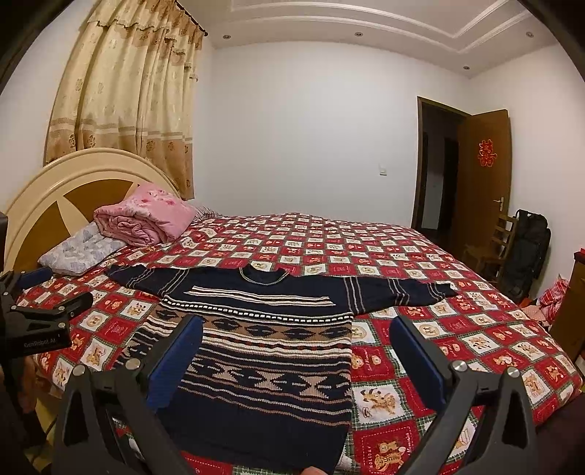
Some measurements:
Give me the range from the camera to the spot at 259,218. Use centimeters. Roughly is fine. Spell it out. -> one hundred sixty-three centimetres
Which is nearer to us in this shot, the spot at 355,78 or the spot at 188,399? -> the spot at 188,399
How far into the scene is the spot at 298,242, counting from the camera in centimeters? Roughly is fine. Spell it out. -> one hundred nine centimetres
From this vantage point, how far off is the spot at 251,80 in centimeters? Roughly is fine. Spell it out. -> one hundred ninety-seven centimetres
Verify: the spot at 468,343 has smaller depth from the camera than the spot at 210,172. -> yep
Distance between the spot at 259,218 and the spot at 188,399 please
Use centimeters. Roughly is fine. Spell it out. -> one hundred forty-five centimetres
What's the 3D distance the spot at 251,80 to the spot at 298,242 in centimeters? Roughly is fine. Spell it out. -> two hundred fifteen centimetres
